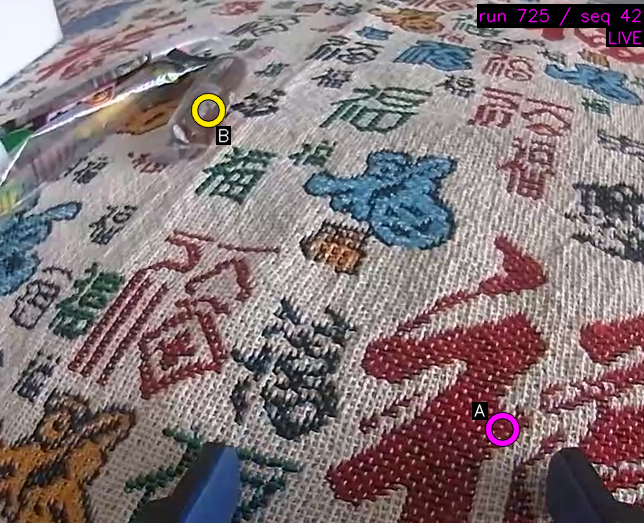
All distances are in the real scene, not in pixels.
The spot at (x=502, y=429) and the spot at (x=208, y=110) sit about 19.1 cm from each other.
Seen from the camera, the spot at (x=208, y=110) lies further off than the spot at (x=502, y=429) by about 11.2 cm.
